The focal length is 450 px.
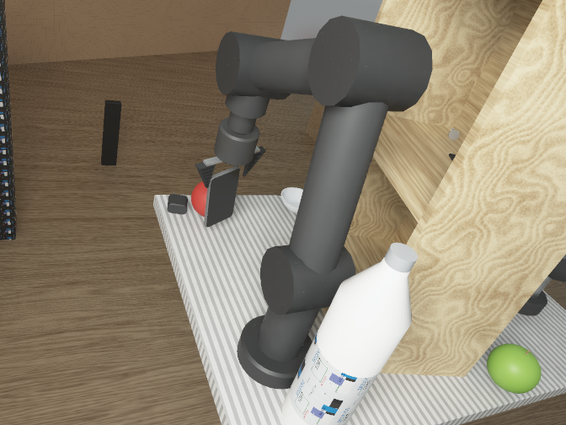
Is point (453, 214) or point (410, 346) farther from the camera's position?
point (410, 346)

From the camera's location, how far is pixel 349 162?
51.3cm

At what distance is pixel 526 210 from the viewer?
0.588 meters

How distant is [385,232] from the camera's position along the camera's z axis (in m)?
1.056

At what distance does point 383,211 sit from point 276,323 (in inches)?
18.66

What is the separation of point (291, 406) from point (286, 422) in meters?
0.032

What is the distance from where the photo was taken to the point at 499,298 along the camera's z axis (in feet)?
2.255

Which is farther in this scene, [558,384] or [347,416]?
[558,384]

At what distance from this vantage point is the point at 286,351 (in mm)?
656

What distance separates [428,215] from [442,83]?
39.4 cm

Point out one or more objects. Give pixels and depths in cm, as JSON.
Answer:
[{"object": "phone", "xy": [221, 196], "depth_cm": 86.6}, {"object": "bottle", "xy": [353, 342], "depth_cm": 50.6}, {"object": "plug", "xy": [177, 204], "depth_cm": 93.0}]

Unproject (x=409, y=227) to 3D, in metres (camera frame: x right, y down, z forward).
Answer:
(0.279, 0.033, 1.016)

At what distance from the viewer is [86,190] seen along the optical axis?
241.0 centimetres

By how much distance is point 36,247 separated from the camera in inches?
77.85

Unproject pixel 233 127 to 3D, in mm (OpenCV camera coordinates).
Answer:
(-81, -140, 744)

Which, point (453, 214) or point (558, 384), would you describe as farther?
point (558, 384)

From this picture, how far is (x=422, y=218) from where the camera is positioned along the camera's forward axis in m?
0.581

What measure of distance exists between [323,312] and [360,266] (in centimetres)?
16.9
